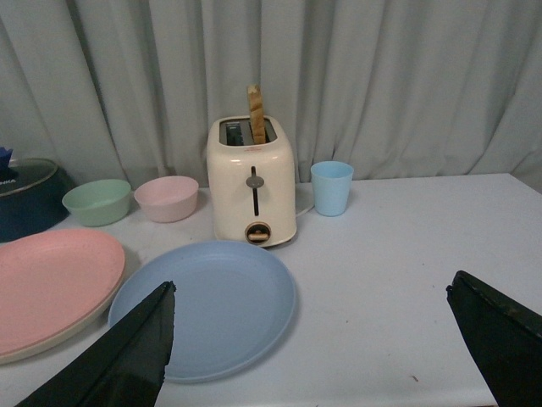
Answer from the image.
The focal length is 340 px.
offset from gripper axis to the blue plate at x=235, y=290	Left 0.06 m; down 0.26 m
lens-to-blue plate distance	0.46 m
